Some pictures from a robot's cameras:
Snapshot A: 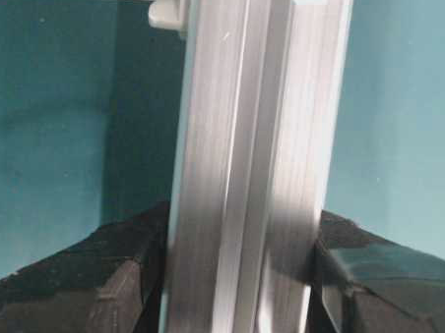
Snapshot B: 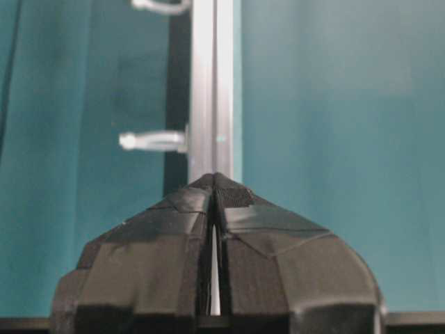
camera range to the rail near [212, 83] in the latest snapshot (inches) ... 12.3
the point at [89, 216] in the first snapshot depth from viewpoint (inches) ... 6.6
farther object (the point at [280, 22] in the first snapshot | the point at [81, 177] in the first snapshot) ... point at [81, 177] in the first snapshot
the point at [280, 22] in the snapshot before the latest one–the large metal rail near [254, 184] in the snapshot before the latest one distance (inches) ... 1.2
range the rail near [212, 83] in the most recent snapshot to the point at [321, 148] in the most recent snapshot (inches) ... 4.1
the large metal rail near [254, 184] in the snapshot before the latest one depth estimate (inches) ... 4.7
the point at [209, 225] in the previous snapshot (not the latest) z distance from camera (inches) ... 4.6
